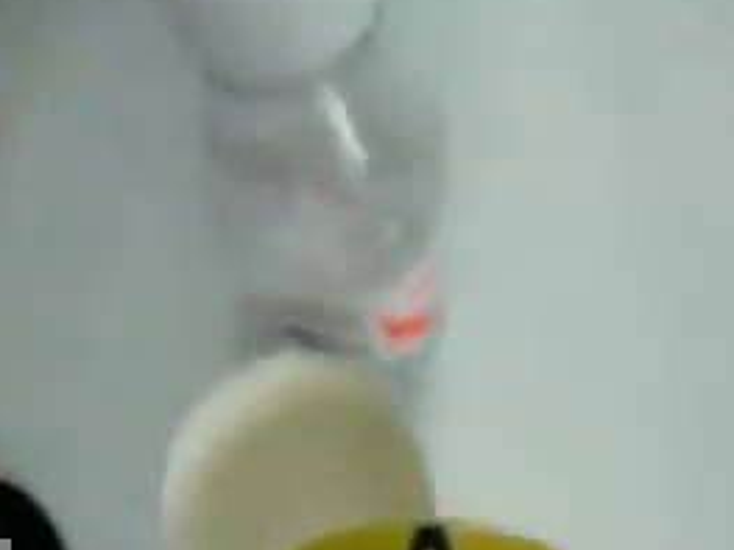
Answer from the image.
lens-to-surface at (110, 506) distance (mm) ... 212
distance from camera to the surface at (60, 445) (mm) ... 225
lens-to-surface at (445, 224) distance (mm) ... 247
true distance the surface at (445, 224) to the surface at (110, 506) (mm) ... 183
the surface at (425, 364) camera distance (mm) ... 223
the surface at (196, 174) depth estimate (mm) ... 273
less depth (the surface at (456, 40) vs the surface at (632, 526)) ... surface at (632, 526)
